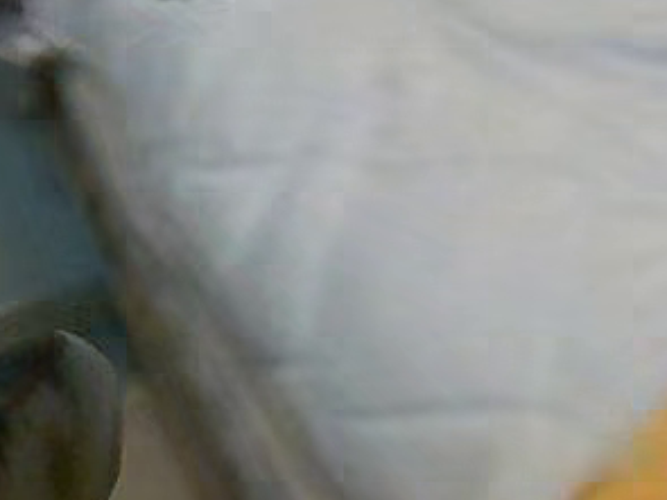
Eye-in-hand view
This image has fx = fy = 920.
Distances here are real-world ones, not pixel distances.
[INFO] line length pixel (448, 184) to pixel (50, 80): 624 millimeters
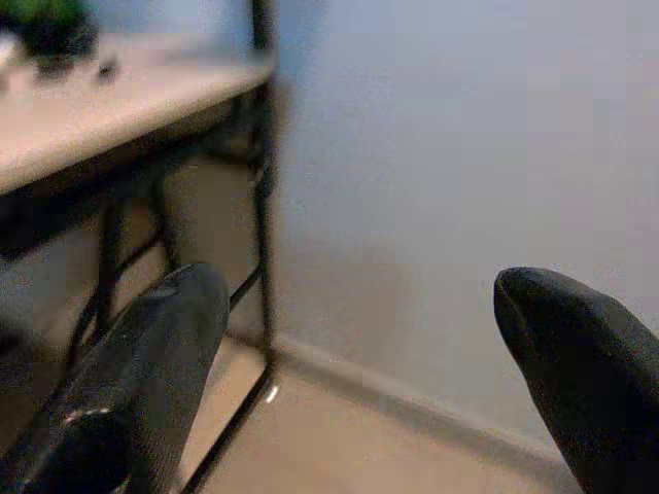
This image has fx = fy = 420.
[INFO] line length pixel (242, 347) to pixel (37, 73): 681 millimeters
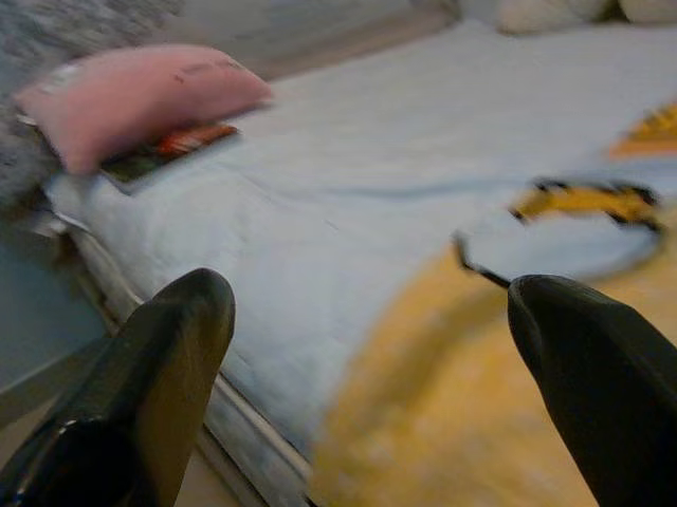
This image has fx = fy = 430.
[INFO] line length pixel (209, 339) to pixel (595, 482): 76 millimeters
